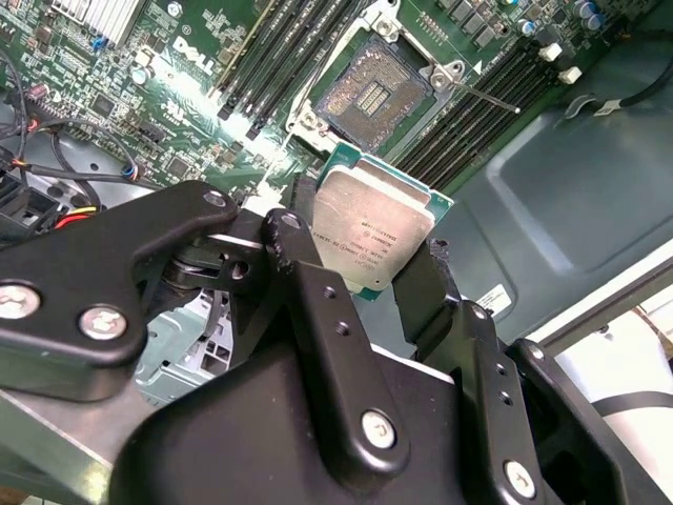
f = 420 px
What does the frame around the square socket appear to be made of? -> Metal.
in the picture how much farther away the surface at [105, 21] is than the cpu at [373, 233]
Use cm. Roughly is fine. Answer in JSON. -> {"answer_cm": 9}
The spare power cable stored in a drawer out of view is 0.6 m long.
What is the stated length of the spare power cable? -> 0.6 m.
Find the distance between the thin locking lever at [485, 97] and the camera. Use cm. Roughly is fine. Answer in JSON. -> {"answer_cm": 26}
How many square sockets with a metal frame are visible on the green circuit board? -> There is one square socket with a metal frame visible.
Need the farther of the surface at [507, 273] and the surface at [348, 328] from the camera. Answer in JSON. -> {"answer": "surface at [507, 273]"}
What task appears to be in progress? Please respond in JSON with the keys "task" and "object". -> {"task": "installing or removing a processor", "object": "CPU"}
